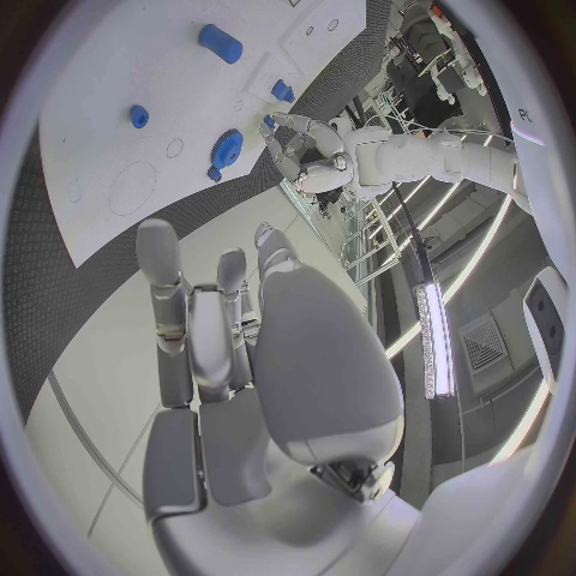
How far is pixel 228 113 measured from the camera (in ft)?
0.557

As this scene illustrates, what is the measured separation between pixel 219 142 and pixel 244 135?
64 mm

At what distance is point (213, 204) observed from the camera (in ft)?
1.203

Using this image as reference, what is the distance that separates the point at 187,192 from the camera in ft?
0.774

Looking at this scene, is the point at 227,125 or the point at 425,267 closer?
the point at 227,125

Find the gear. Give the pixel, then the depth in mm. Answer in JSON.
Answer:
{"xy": [225, 150], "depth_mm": 215}

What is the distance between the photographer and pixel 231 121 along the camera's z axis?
0.187m

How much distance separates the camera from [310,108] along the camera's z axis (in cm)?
32.2

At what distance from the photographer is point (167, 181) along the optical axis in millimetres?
177

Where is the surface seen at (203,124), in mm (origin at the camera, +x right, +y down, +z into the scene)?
(-102, -168, 153)

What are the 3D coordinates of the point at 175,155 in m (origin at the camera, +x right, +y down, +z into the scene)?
(-0.138, -0.137, 0.156)

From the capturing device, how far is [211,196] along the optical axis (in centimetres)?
32.7

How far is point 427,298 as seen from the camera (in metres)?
0.471

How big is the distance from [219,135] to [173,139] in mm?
81

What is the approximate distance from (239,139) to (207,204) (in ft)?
0.536

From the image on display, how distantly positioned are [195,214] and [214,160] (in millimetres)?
139

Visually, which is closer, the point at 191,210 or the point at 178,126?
the point at 178,126

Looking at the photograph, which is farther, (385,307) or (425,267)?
(385,307)
